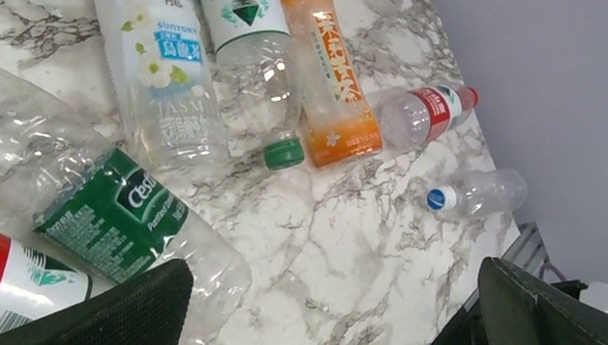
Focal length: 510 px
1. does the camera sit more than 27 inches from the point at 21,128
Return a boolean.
false
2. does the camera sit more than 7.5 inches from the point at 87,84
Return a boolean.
true
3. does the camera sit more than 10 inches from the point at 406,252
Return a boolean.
true
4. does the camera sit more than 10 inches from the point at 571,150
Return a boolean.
true
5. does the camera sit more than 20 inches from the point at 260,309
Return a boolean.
false
